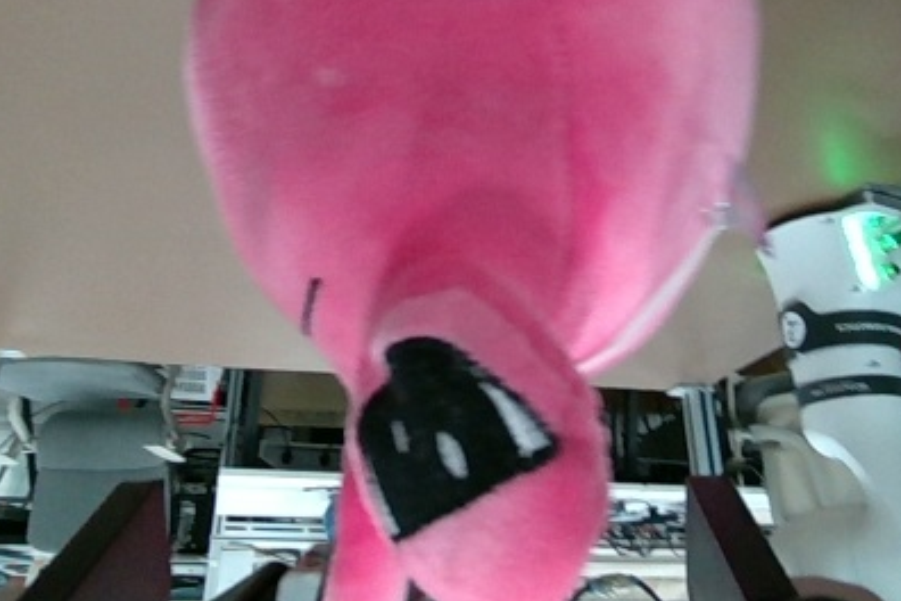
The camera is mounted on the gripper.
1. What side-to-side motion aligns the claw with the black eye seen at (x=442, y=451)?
Right 0.003 metres.
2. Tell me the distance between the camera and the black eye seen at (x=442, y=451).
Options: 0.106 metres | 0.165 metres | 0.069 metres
0.165 metres
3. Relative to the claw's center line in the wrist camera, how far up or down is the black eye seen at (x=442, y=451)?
Up 0.007 metres.
